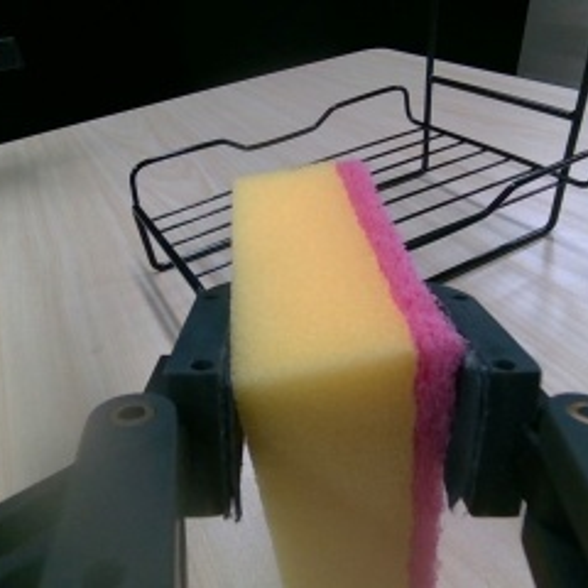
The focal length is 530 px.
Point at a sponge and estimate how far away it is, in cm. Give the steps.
Position in the image: (346, 341)
Endpoints: (231, 373), (454, 373)
Size in the image = 454 - 231 = 223 px
Physical size ~ 3.1 cm
Distance from the camera = focal length * physical size / size in the image = 530 * 3.1 / 223 = 7.4 cm
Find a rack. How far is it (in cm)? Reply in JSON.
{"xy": [454, 182], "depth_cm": 34.8}
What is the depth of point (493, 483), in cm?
7.6
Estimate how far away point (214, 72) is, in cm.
91.2
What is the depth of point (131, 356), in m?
0.249
